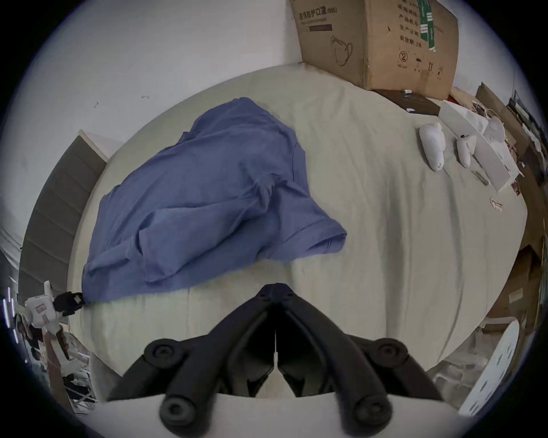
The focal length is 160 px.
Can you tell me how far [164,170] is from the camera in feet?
0.959

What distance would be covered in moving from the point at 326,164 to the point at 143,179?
403 mm

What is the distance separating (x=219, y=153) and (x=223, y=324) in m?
0.266

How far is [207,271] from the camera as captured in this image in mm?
168

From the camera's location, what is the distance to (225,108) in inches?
12.46

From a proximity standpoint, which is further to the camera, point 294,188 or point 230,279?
point 294,188

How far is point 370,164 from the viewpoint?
0.199 meters

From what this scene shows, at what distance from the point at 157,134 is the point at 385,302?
793 millimetres

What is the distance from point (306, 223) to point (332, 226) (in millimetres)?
28

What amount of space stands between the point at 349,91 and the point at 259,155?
35.8cm

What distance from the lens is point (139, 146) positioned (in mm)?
489

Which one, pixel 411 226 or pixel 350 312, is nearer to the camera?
pixel 350 312

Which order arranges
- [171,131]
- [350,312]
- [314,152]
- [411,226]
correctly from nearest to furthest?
[350,312], [411,226], [314,152], [171,131]

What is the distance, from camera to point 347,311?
12.8 centimetres

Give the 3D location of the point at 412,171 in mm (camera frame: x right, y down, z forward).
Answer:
(210, -73, 181)

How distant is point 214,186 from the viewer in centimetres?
23.0

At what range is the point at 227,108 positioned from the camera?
12.38 inches

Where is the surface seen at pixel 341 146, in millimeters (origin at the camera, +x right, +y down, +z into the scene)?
(105, -114, 224)

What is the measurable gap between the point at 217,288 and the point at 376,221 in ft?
0.644

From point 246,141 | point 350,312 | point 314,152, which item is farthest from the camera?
point 246,141

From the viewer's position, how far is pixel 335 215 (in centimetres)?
17.5

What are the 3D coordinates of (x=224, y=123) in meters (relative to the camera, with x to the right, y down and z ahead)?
(-0.106, -0.207, 0.299)

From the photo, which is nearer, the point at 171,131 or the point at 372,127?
the point at 372,127
